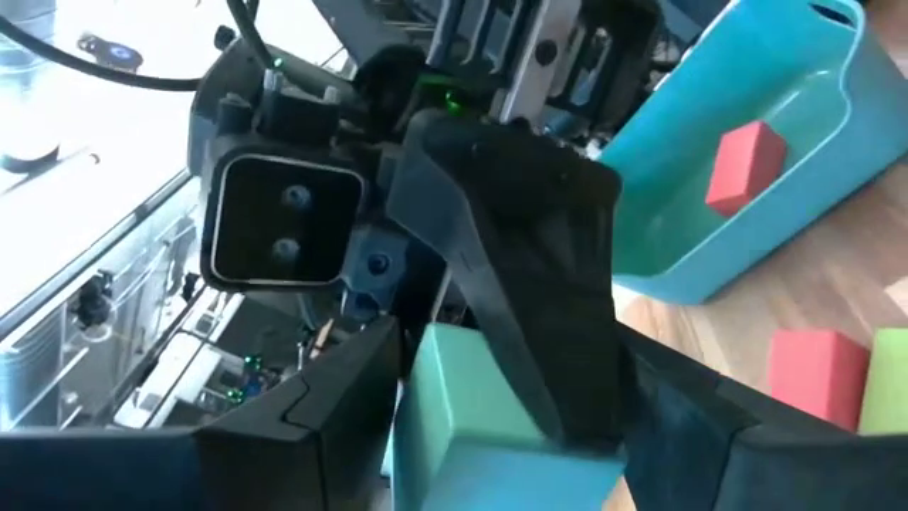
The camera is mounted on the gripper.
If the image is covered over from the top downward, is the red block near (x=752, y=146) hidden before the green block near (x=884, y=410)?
yes
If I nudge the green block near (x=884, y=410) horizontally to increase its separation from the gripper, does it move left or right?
right
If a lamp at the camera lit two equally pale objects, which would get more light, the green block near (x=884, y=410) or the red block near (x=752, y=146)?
the green block
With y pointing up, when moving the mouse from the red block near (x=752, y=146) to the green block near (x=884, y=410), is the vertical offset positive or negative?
negative
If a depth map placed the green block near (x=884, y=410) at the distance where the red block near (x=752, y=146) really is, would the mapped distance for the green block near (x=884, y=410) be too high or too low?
too high
